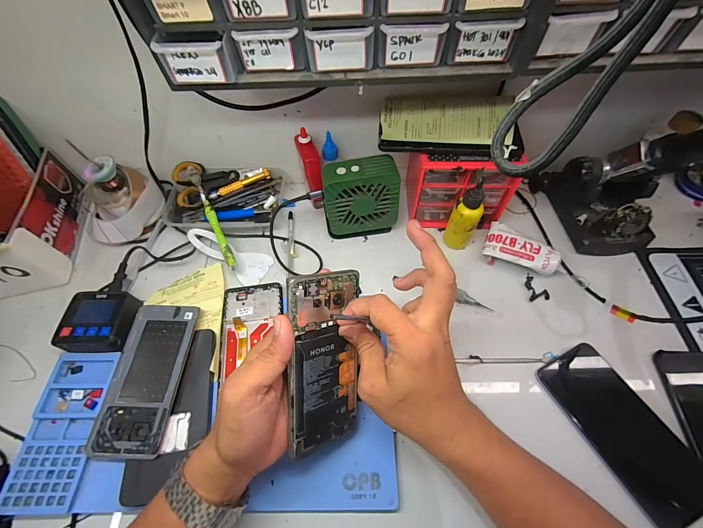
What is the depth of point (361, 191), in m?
0.410
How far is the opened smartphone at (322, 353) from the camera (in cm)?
28.3
